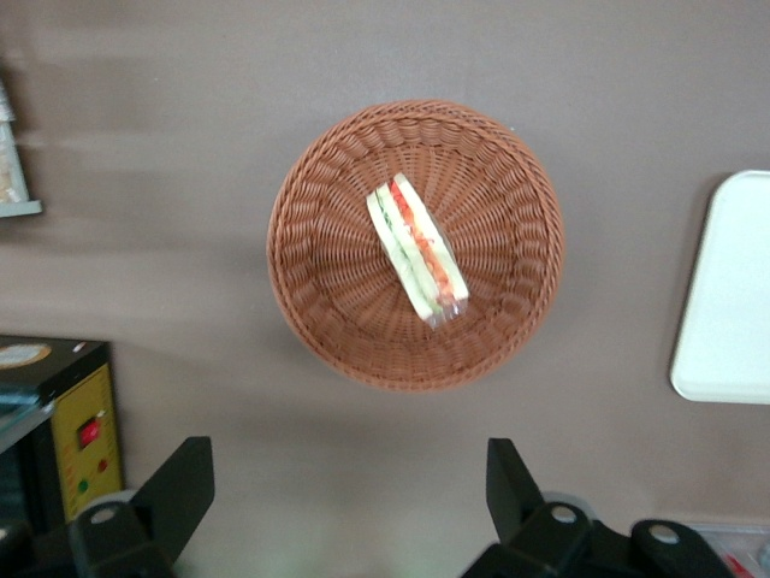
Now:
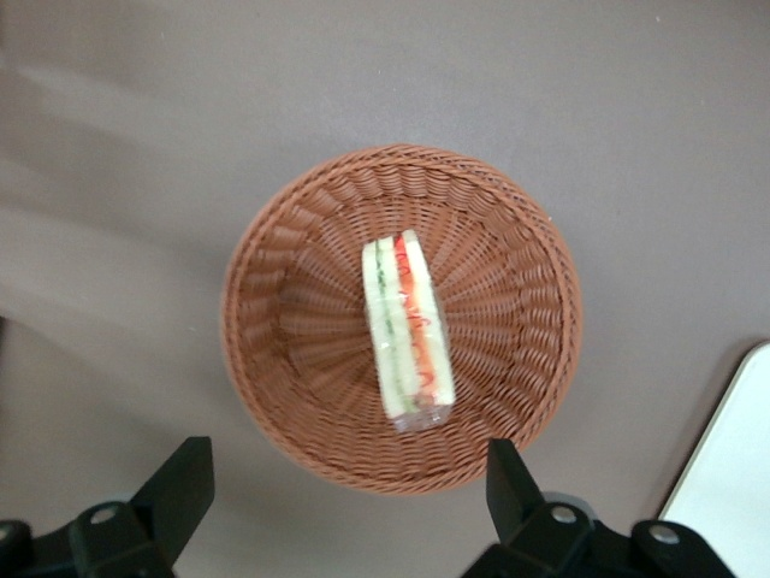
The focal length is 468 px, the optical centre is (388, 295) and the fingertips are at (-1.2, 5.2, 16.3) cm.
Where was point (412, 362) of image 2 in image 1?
[428, 274]
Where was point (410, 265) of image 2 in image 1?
[407, 201]
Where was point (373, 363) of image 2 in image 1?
[401, 289]
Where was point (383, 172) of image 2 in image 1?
[363, 134]
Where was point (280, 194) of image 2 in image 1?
[289, 176]
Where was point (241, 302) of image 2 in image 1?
[285, 272]
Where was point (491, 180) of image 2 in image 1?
[451, 112]
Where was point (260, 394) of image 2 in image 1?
[321, 339]
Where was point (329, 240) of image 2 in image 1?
[337, 202]
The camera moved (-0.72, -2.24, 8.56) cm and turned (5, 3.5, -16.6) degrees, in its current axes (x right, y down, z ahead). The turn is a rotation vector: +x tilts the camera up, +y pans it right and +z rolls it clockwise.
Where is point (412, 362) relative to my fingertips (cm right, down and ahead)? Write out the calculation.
Same point in image 1: (428, 274)
Lens distortion: small
Corrected for the turn = (428, 274) rotated by (-5, -3.5, 16.6) degrees = (398, 322)
Parallax in y = 322 − 362 = -40 px
Pixels from centre = 322 − 295 = 27 px
Depth = (focal length × move down − pixels from centre × move ahead) / parallax = (468 × (-2.24) − 27 × 8.56) / (-40) = (-1048.32 − 231.12) / (-40) = -1279.44 / (-40) = 32.0 cm
Right of the camera = (x − centre x) × depth / focal length = (412 − 388) × 32.0 / 468 = 1.6 cm
Down from the camera = (y − centre y) × depth / focal length = (362 − 295) × 32.0 / 468 = 4.6 cm
From the fingertips = (right, down, depth) − fingertips = (1.6, 4.6, 32.0) − (-1.2, 5.2, 16.3) = (2.8, -0.6, 15.7) cm
Between the fingers? no
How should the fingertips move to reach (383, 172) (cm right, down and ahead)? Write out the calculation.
Same point in image 1: (363, 134)
Lens distortion: small
Corrected for the turn = (363, 134) rotated by (-5, -3.5, 16.6) degrees = (376, 173)
Parallax in x = 376 − 383 = -7 px, too small to triangulate
Depth ≈ 36.6 cm
Right of the camera = (x − centre x) × depth / focal length = (383 − 388) × 36.6 / 468 = -0.4 cm
Down from the camera = (y − centre y) × depth / focal length = (172 − 295) × 36.6 / 468 = -9.6 cm
From the fingertips = (right, down, depth) − fingertips = (-0.4, -9.6, 36.6) − (-1.2, 5.2, 16.3) = (0.8, -14.8, 20.3) cm
Between the fingers? no
